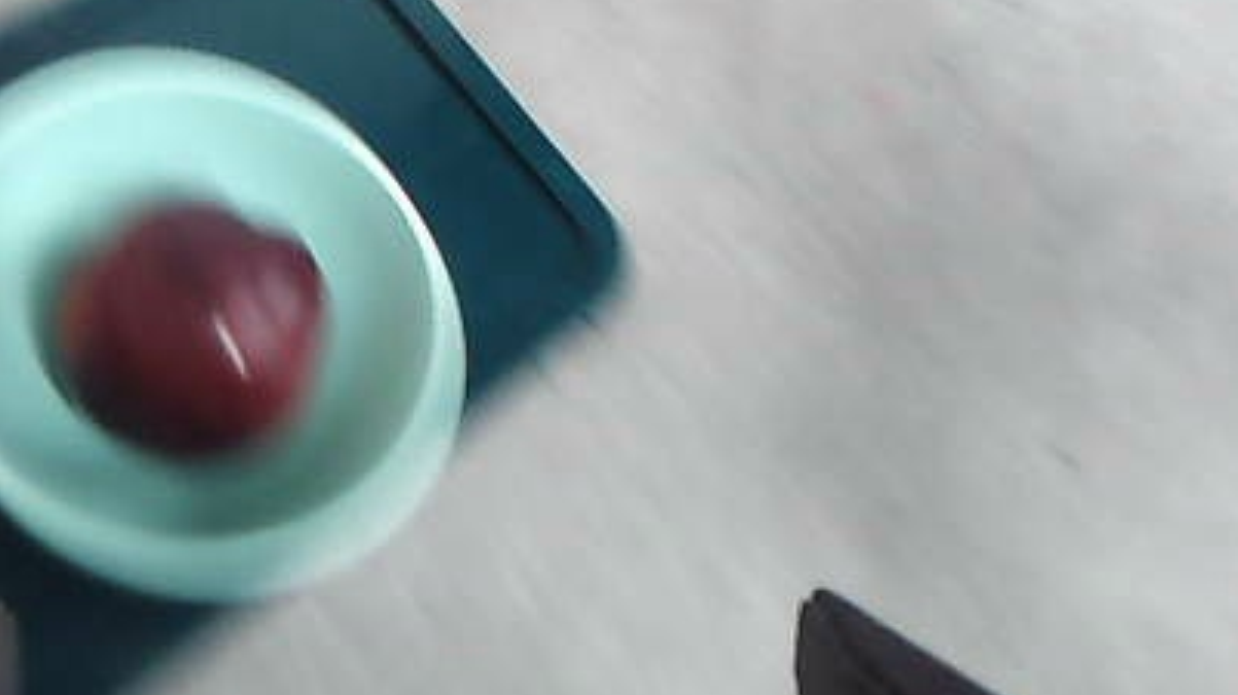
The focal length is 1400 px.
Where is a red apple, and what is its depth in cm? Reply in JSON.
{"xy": [192, 316], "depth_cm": 31.6}
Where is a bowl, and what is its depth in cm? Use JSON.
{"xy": [97, 137], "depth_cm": 34.4}
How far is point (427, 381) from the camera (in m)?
0.332
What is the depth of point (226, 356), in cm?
31.7
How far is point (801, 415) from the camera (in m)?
0.429
